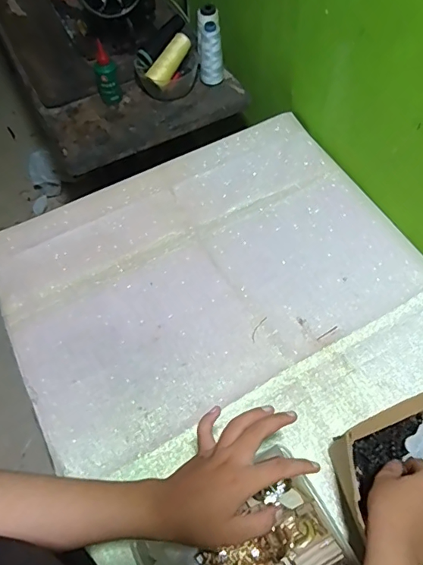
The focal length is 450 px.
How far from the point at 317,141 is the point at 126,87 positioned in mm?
393

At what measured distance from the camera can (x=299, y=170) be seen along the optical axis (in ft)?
2.539

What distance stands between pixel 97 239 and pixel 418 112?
0.495 metres

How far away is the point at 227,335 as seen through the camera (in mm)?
635

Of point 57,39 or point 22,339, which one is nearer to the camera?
point 22,339

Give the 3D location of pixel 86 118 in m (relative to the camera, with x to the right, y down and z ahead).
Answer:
(-0.239, -0.315, 0.858)

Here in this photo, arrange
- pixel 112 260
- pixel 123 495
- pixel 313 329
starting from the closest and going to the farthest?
pixel 123 495
pixel 313 329
pixel 112 260

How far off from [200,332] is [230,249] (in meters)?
0.149

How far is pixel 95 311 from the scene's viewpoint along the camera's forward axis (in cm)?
66.5

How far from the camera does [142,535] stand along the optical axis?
36.8 cm

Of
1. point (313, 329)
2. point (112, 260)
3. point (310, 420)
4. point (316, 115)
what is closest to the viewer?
point (310, 420)

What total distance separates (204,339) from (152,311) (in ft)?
0.292

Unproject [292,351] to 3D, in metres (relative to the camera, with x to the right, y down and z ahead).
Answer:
(0.113, 0.096, 0.622)

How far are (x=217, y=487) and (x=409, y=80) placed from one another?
0.531m

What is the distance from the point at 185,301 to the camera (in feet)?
2.187

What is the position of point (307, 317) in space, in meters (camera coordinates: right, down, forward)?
(0.138, 0.051, 0.644)

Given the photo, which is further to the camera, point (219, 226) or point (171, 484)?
point (219, 226)

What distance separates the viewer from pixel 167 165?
2.566 feet

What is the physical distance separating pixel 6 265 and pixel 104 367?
0.240 metres

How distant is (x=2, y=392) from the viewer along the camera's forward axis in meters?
1.329

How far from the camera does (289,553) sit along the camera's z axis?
45.5 cm

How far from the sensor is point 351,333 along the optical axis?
63.1 centimetres
